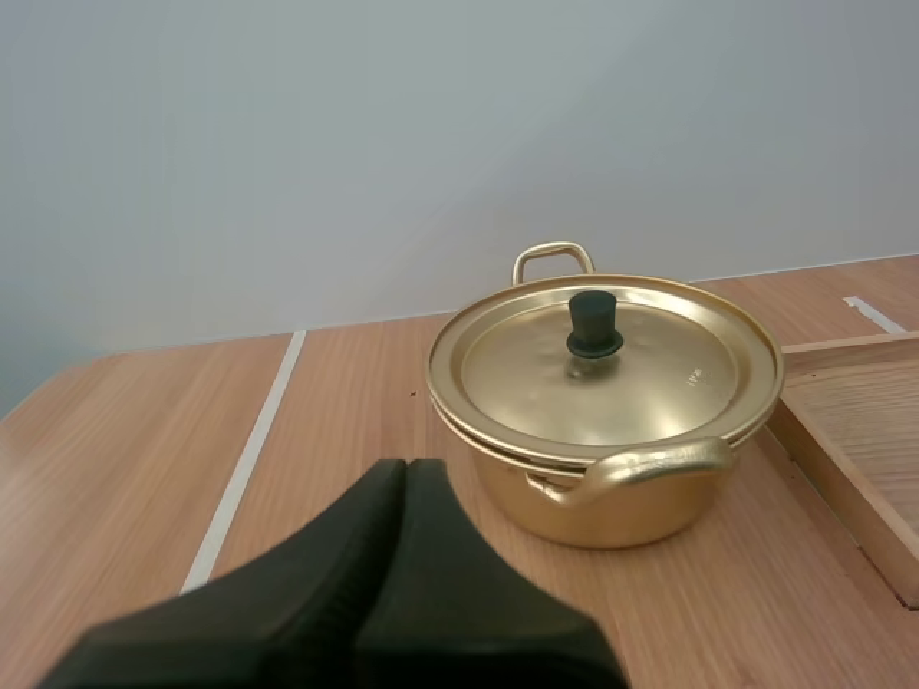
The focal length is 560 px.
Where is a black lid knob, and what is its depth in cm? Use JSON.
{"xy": [595, 338], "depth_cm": 27.1}
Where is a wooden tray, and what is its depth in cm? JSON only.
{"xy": [847, 415], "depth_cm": 31.0}
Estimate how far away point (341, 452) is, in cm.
35.0
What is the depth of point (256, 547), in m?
0.291
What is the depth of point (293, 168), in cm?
42.3
